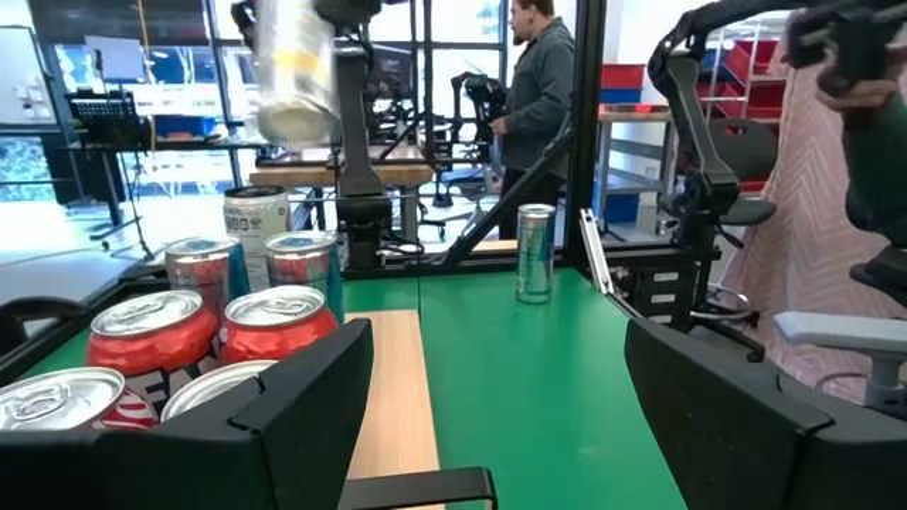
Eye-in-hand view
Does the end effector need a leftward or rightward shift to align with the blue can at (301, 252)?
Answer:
Left
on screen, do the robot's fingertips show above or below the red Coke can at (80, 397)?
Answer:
Above
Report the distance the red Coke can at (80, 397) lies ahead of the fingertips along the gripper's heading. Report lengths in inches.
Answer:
~2.2 inches
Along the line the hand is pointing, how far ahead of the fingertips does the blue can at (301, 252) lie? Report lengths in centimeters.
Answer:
~22.0 centimeters
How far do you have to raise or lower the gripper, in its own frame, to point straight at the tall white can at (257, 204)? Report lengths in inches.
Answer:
Down 1.5 inches
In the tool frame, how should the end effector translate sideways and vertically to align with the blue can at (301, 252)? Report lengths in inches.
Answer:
Left 5.0 inches; down 2.2 inches
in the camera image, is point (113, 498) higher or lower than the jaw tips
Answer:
Lower
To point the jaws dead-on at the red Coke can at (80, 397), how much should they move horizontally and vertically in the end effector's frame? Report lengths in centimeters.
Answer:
Left 16.3 centimeters; down 6.0 centimeters
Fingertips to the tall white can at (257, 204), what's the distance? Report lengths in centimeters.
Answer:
~36.0 centimeters
